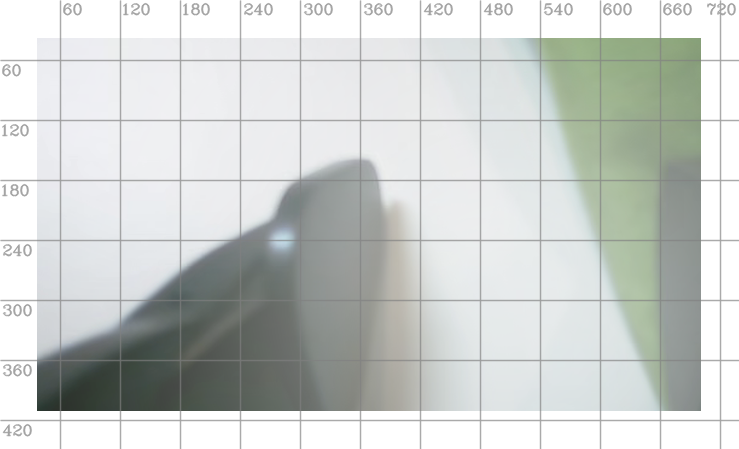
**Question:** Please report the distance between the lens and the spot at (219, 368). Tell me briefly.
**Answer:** Roughly 3.0 inches.

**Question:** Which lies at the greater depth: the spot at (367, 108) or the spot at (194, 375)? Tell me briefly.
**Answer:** Probably the spot at (367, 108).

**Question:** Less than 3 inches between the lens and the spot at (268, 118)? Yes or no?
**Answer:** No.

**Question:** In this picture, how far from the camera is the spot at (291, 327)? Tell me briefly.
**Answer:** Its depth is about 3.2 inches.

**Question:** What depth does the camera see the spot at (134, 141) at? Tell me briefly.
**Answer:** Somewhere near 4.6 inches.

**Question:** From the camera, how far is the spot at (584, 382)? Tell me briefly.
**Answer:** 4.2 inches.

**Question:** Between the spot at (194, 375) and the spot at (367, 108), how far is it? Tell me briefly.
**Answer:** ~2.3 inches

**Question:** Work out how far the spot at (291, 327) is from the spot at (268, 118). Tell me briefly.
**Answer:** Just about 1.9 inches.

